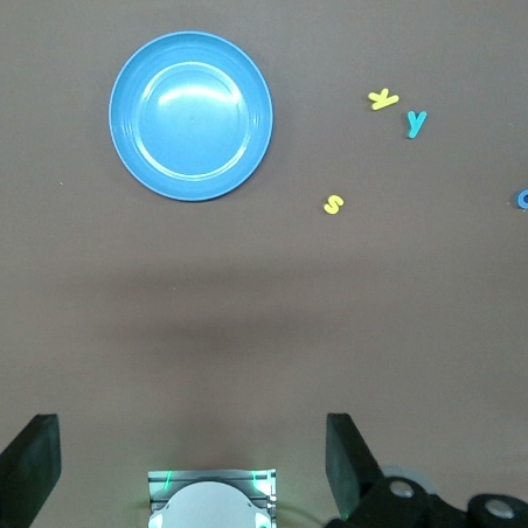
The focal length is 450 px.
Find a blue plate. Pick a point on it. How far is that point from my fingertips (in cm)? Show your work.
Where the fingertips would meet: pixel (194, 423), depth ≈ 16.4 cm
Blue plate: pixel (192, 116), depth ≈ 56.0 cm
Forward = object depth − fingertip depth = 56.0 − 16.4 = 39.6 cm
Right of the fingertips ≈ -2.8 cm
Down from the fingertips ≈ -23.1 cm
Distance = √(forward² + right² + down²) = √(39.6² + (-2.8)² + (-23.1)²) = 45.9 cm
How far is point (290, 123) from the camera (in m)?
0.568
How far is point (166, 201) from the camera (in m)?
0.590
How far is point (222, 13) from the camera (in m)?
0.538
